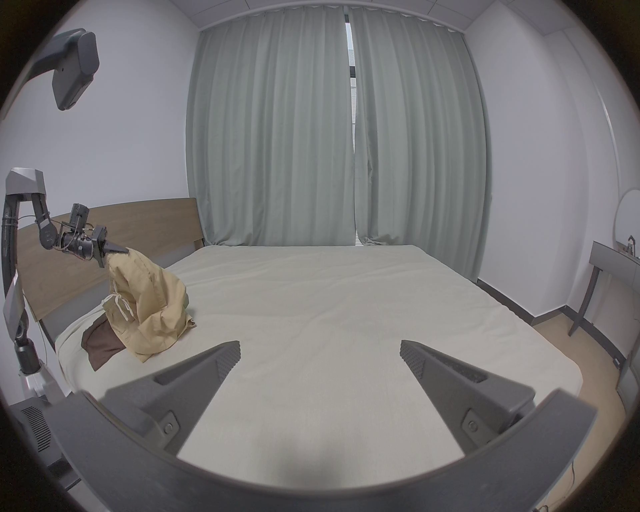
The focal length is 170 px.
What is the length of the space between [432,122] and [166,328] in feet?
6.818

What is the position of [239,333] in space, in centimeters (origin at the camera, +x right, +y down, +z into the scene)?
(-24.6, 23.6, 47.4)

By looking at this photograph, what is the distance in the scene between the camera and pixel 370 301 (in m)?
0.636

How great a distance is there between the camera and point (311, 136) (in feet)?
3.954

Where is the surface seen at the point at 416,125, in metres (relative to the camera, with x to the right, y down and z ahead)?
(0.798, -1.077, 1.097)

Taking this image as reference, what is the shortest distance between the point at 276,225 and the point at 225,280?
0.763m

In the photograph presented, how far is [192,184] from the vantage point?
1.308 m

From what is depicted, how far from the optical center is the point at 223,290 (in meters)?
0.723

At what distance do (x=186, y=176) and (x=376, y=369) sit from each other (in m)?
1.972

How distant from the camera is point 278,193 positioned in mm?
1374

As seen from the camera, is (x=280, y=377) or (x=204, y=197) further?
(x=204, y=197)

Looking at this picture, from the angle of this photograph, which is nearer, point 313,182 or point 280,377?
point 280,377

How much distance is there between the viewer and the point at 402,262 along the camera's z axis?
1038mm

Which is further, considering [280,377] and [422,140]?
[422,140]

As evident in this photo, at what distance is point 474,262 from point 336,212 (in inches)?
59.94

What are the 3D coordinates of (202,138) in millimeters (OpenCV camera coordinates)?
(-1059, -1070, 1184)

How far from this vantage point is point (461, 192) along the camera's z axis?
1199 millimetres

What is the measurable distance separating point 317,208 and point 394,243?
2.397 feet

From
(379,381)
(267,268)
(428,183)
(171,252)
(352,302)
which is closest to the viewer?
(379,381)

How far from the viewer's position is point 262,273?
909 millimetres

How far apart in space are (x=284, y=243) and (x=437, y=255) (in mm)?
1415

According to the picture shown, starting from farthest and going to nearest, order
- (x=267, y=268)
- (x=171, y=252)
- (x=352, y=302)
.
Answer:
(x=171, y=252) > (x=267, y=268) > (x=352, y=302)

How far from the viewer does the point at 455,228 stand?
130.8 centimetres
